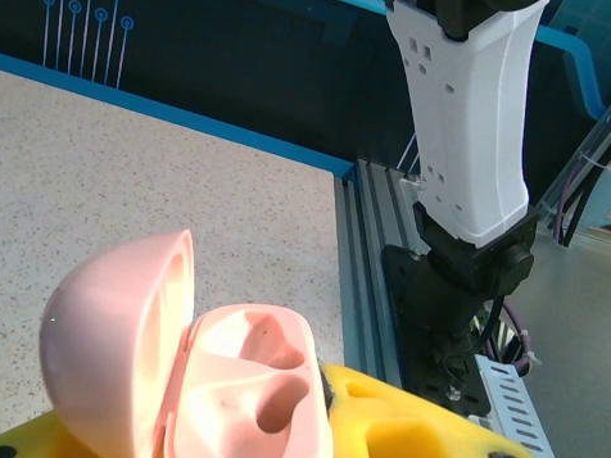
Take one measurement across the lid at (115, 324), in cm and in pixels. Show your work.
True span ≈ 2.8 cm
Opposite edges: (84, 445), (137, 240)
Apparent span = √((137 − 84)² + (445 − 240)²) = 212 px
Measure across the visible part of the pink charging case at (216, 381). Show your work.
True span ≈ 3.5 cm
Opposite edges: (57, 413), (315, 362)
Apparent span = √((315 − 57)² + (413 − 362)²) = 263 px
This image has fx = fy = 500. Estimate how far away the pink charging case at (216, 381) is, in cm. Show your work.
Distance from the camera = focal length × true span ÷ apparent span = 500 × 3.5 ÷ 263 = 6.7 cm
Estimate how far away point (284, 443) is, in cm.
6.1
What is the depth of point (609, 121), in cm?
65.6
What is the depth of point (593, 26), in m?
0.611
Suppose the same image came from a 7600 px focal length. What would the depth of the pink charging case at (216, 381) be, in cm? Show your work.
Distance from the camera = focal length × true span ÷ apparent span = 7600 × 3.5 ÷ 263 = 101.1 cm
